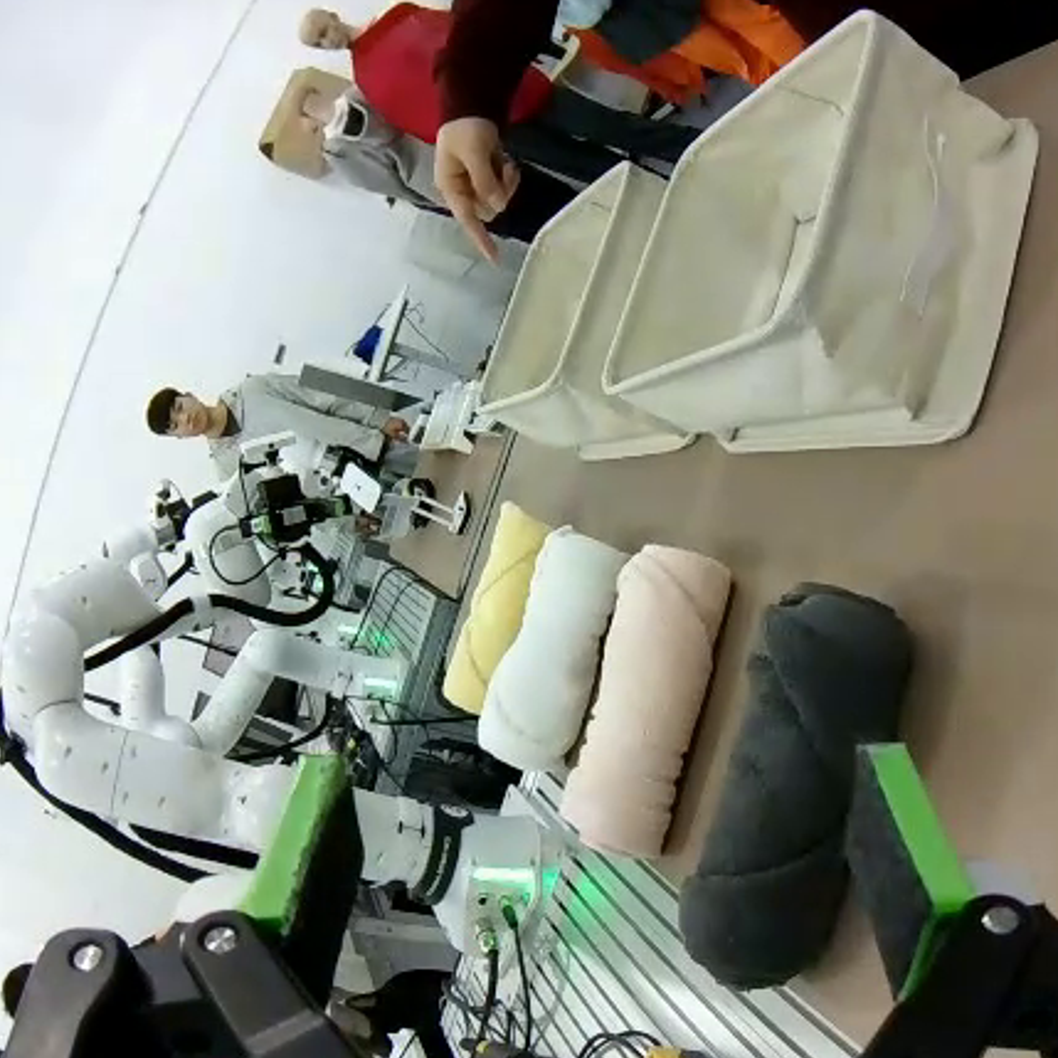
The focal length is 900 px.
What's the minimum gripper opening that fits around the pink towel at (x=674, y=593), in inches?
2.8 in.
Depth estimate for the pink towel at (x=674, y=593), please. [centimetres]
60.4 cm.
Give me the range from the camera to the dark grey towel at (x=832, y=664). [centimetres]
41.8 cm.
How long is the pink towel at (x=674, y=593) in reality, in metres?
0.212 m.
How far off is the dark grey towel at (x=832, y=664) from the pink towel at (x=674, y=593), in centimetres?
19.8 cm.
